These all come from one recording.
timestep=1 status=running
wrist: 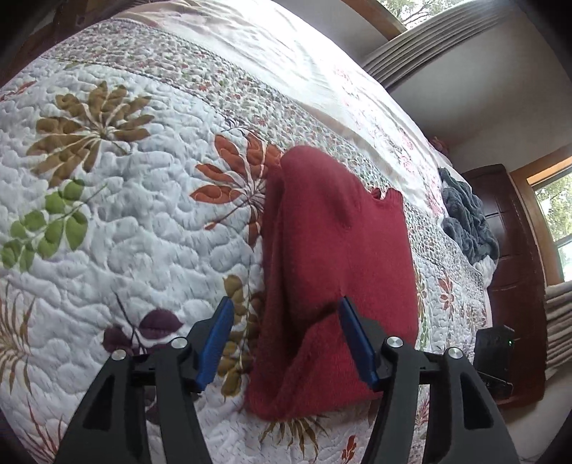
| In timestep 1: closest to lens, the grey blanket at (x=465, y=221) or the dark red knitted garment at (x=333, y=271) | The dark red knitted garment |
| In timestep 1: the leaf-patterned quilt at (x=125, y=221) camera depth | 12.6 cm |
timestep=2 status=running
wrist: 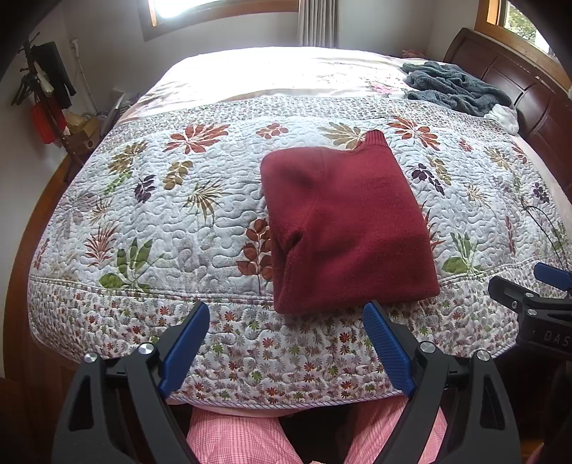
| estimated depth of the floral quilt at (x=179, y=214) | 34.9 cm |
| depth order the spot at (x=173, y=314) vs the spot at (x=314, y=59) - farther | The spot at (x=314, y=59) |
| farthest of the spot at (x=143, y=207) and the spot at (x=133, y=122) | The spot at (x=133, y=122) |
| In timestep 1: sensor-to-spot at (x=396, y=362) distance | 6.4 cm |
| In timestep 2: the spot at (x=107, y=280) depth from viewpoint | 28.1 cm |
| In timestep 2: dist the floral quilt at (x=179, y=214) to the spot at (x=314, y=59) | 111.9 cm |
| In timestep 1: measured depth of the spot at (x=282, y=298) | 17.5 cm |
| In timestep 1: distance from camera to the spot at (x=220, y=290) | 15.9 cm |
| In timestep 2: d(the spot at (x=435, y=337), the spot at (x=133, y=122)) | 106.0 cm |
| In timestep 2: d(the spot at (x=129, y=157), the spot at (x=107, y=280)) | 36.4 cm |
